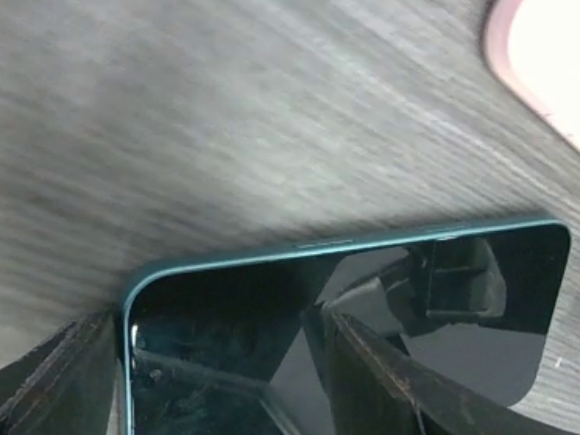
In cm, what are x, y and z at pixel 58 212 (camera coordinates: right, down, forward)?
(-5.2, -0.1, 13.4)

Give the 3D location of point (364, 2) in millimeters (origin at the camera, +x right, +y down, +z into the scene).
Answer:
(18, -52, 152)

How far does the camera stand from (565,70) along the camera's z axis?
0.18 m

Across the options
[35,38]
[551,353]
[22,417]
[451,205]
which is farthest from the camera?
[551,353]

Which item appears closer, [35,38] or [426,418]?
[426,418]

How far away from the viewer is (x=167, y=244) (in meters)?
0.15

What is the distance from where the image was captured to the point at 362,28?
0.15 m

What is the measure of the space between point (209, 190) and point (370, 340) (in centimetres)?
5.5

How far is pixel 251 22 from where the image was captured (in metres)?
0.14

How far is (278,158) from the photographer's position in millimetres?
155

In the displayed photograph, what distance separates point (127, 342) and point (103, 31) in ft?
0.23

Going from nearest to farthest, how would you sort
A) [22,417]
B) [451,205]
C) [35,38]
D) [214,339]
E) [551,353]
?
[22,417] → [35,38] → [214,339] → [451,205] → [551,353]

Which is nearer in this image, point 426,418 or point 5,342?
point 426,418

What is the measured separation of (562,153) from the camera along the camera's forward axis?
199mm

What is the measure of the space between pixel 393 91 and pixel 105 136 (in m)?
0.07

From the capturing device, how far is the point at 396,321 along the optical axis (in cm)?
18.2

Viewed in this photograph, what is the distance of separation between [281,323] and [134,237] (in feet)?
0.15

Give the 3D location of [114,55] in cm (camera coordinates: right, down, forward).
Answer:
(-3.8, -3.5, 13.0)

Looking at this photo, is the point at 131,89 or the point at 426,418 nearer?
the point at 426,418

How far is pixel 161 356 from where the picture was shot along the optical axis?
0.490ft

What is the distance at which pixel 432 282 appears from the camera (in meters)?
0.18

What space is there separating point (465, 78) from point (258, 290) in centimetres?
8.1
